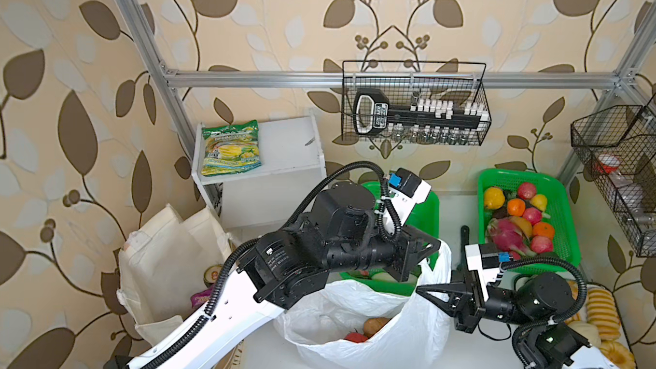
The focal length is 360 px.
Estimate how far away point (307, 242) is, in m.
0.440
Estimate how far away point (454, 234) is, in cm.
111.0
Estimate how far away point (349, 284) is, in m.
0.693
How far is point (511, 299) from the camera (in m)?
0.589
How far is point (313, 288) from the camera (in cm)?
42.5
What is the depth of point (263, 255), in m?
0.412
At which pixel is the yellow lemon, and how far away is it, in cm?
(494, 197), 109.6 cm
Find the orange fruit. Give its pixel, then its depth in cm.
(516, 206), 110.6 cm
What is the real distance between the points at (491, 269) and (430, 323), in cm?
16.8
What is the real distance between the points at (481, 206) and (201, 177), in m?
0.765
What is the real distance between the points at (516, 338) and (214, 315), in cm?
45.1
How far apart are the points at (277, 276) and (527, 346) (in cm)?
41.0
